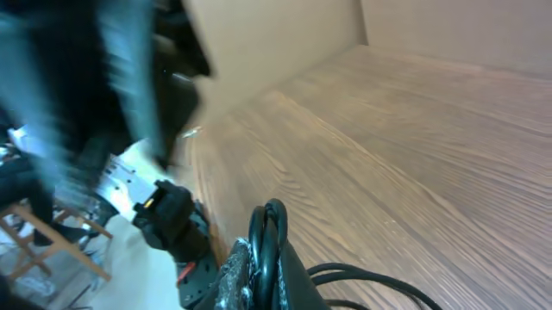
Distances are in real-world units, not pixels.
[request] Give an estimate of the distance between point <363, 115> and point <104, 256>.
[reply] around 222.8 cm
[request] Is point <104, 256> less than 100 cm from the camera? Yes or no?
[reply] no
[request] How far into the scene is point <291, 60>, counting from the camera?
[reply] around 103.5 cm
[request] Work out how far point <363, 115> is from the camera's viewpoint.
[reply] around 69.3 cm
[request] What's the distance between point <103, 231> and point <353, 222>?
[reply] around 241.4 cm
[request] Estimate how far point <310, 263> lies from point <291, 60> in the physical scene.
[reply] around 79.3 cm
[request] Does the gap between the lens and point <353, 222> exceed 22 cm? Yes or no?
[reply] yes
[request] Range to point <310, 263>?
[reply] around 43.3 cm
